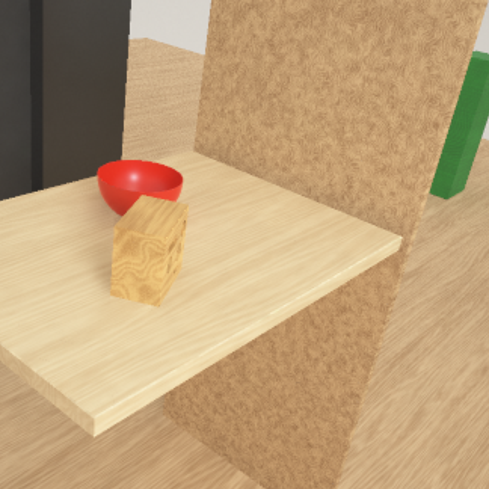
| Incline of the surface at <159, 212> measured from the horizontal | 0 degrees |
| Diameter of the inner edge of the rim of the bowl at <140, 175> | 14.7 centimetres |
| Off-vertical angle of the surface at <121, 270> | 0 degrees |
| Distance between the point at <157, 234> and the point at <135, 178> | 39.1 centimetres |
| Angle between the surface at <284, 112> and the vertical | 0 degrees |
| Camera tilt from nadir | 64 degrees |
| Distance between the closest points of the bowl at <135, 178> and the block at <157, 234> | 11.3 centimetres |
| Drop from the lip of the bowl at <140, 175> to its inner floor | 6.1 centimetres |
